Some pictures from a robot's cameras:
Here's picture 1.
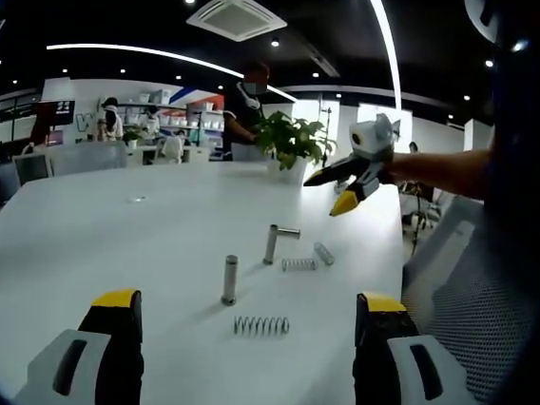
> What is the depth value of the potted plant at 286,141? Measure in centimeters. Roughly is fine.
I'd say 84 centimetres.
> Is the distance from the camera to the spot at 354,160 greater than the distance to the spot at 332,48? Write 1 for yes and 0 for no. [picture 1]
0
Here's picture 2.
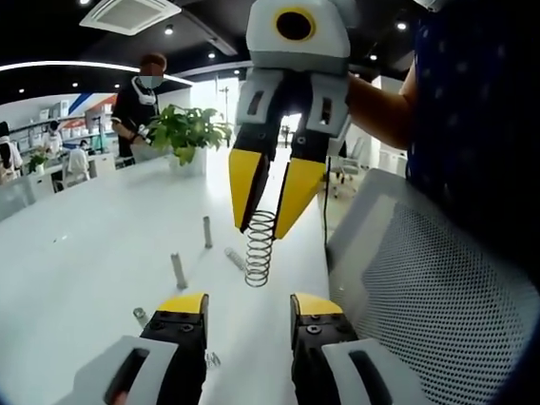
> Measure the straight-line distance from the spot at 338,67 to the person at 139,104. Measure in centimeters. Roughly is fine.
roughly 150 centimetres
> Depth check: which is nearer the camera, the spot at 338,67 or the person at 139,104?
That's the spot at 338,67.
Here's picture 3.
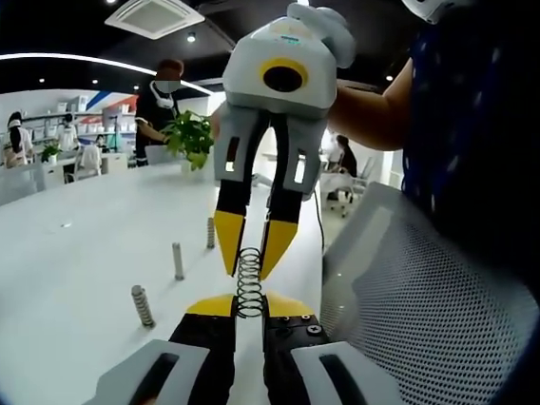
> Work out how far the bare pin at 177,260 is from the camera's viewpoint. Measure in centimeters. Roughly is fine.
That's 25 centimetres.
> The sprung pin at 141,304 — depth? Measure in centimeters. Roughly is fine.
The camera is 15 centimetres from the sprung pin at 141,304.
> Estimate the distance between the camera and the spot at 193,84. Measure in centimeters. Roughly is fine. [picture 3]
It's 461 centimetres away.
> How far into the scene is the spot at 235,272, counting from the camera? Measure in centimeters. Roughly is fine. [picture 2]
Around 29 centimetres.
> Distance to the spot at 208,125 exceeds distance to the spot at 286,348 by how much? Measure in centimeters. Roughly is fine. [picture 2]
Estimated 60 centimetres.
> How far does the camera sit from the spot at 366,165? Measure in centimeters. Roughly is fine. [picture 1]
About 34 centimetres.
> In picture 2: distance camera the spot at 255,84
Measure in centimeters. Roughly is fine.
Its depth is about 14 centimetres.
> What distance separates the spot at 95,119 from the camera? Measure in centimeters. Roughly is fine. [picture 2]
Close to 276 centimetres.
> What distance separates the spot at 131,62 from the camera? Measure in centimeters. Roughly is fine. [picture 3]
274 centimetres or so.
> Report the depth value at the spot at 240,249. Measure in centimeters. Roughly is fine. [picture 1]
Approximately 31 centimetres.
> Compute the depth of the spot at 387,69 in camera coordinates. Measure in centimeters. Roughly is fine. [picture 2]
Maybe 334 centimetres.
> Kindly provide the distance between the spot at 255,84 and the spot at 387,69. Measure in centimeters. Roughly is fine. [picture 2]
Looks like 523 centimetres.
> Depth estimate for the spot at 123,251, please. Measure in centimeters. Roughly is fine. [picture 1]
Around 23 centimetres.
